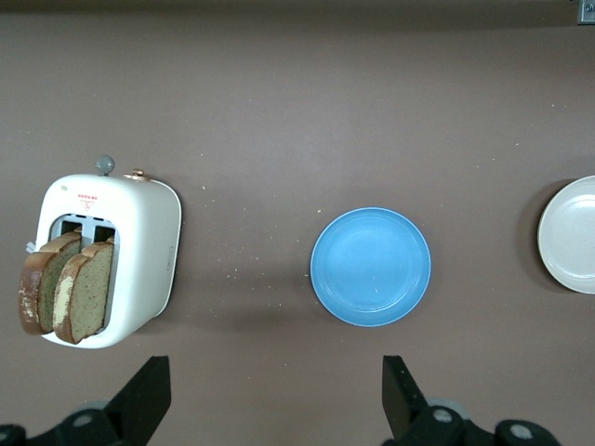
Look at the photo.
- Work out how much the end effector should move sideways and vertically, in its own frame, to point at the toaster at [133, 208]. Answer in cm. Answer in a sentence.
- Move the gripper 19.7 cm to the left and 6.0 cm up.
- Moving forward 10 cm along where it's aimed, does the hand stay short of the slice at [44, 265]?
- yes
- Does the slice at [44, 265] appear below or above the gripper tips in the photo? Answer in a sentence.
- The slice at [44, 265] appears above the gripper tips in the photo.
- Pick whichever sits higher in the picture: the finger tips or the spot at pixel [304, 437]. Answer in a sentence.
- The finger tips are higher in the picture.
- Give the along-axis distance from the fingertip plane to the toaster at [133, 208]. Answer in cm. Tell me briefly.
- Close to 28.6 cm.
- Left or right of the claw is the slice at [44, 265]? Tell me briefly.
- Hmm, left.
